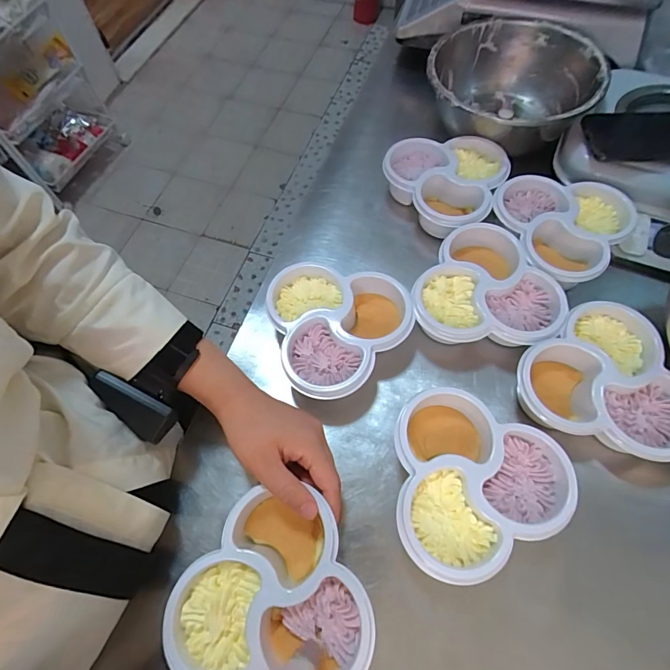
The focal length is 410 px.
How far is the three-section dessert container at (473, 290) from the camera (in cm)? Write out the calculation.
Edge pixels: (410, 294), (565, 294)
Real size ≈ 15.9 cm
Size in the image = 565 - 410 = 155 px
Depth = focal length * real size / size in the image = 410 * 15.9 / 155 = 42.1 cm
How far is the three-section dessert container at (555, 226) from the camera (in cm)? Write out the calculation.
Edge pixels: (504, 183), (609, 264)
Real size ≈ 14.6 cm
Size in the image = sqrt((609 - 504)^2 + (264 - 183)^2) = 133 px
Depth = focal length * real size / size in the image = 410 * 14.6 / 133 = 45.0 cm
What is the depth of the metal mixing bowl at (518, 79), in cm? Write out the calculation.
Edge pixels: (426, 73), (611, 73)
Real size ≈ 24.1 cm
Size in the image = 611 - 426 = 185 px
Depth = focal length * real size / size in the image = 410 * 24.1 / 185 = 53.4 cm
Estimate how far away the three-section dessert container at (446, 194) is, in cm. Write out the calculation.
Edge pixels: (382, 172), (510, 172)
Real size ≈ 15.4 cm
Size in the image = 510 - 382 = 128 px
Depth = focal length * real size / size in the image = 410 * 15.4 / 128 = 49.3 cm
